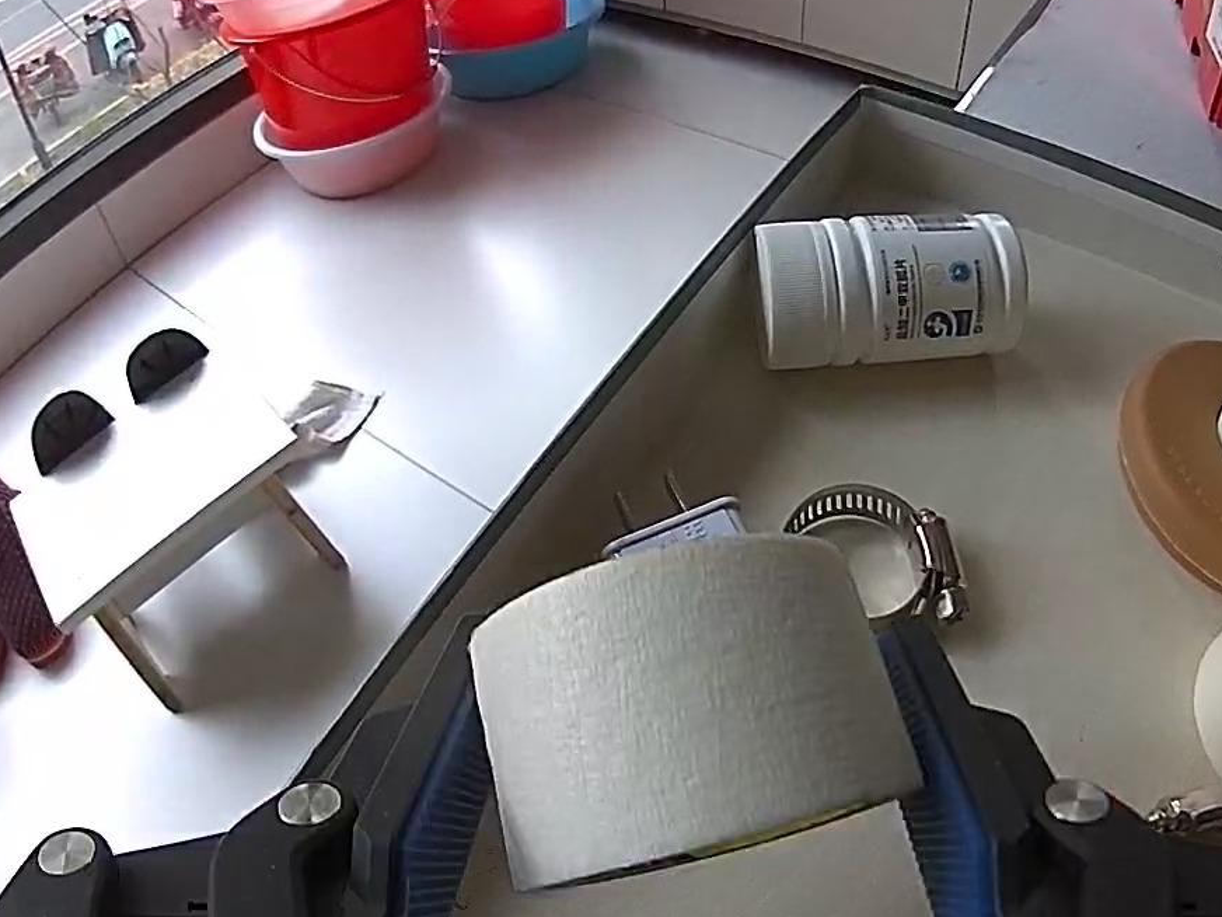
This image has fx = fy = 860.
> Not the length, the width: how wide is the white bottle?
3.6 cm
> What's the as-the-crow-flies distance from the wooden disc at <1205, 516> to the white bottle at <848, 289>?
10.4 cm
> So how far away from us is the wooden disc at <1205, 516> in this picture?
17.8 cm
